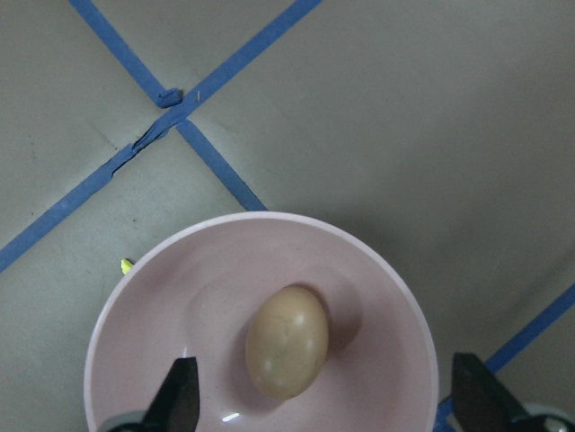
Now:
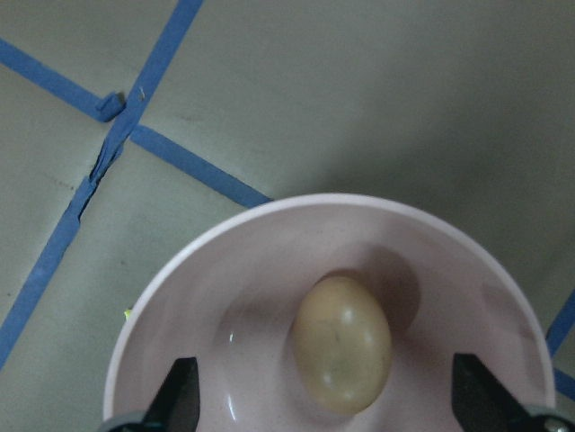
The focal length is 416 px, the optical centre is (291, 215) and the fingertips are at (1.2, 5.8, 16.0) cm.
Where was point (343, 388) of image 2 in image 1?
[278, 374]
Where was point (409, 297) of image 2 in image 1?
[351, 323]
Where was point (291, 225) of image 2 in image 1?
[281, 234]
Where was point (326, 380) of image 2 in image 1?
[267, 363]
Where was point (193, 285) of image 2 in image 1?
[187, 257]
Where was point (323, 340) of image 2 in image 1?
[275, 331]
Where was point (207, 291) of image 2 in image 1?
[196, 265]
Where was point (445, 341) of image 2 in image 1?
[368, 366]
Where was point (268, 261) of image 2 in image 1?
[251, 257]
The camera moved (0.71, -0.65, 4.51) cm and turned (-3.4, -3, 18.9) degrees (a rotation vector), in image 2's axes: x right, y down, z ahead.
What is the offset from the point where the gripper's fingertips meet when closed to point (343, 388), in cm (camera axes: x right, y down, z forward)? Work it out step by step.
In image 1: (278, 374)
Lens distortion: small
Without the rotation = (278, 374) rotated by (3.4, 3, -18.9) degrees = (347, 339)
Parallax in y = 339 − 388 = -49 px
Pixels from centre = 339 − 215 = 124 px
Depth = (focal length × move down − pixels from centre × move ahead) / parallax = (416 × (-0.65) − 124 × 4.51) / (-49) = (-270.4 − 559.24) / (-49) = -829.64 / (-49) = 16.9 cm
Right of the camera = (x − centre x) × depth / focal length = (343 − 291) × 16.9 / 416 = 2.1 cm
Down from the camera = (y − centre y) × depth / focal length = (388 − 215) × 16.9 / 416 = 7.0 cm
From the fingertips = (right, down, depth) − fingertips = (2.1, 7.0, 16.9) − (1.2, 5.8, 16.0) = (0.9, 1.2, 0.9) cm
Between the fingers? maybe
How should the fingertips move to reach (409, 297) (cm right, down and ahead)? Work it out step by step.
In image 1: (351, 323)
Lens distortion: small
Without the rotation = (351, 323) rotated by (3.4, 3, -18.9) degrees = (400, 270)
Parallax in y = 270 − 297 = -27 px
Pixels from centre = 270 − 215 = 55 px
Depth = (focal length × move down − pixels from centre × move ahead) / parallax = (416 × (-0.65) − 55 × 4.51) / (-27) = (-270.4 − 248.05) / (-27) = -518.45 / (-27) = 19.2 cm
Right of the camera = (x − centre x) × depth / focal length = (409 − 291) × 19.2 / 416 = 5.4 cm
Down from the camera = (y − centre y) × depth / focal length = (297 − 215) × 19.2 / 416 = 3.8 cm
From the fingertips = (right, down, depth) − fingertips = (5.4, 3.8, 19.2) − (1.2, 5.8, 16.0) = (4.2, -2.0, 3.2) cm
Between the fingers? no
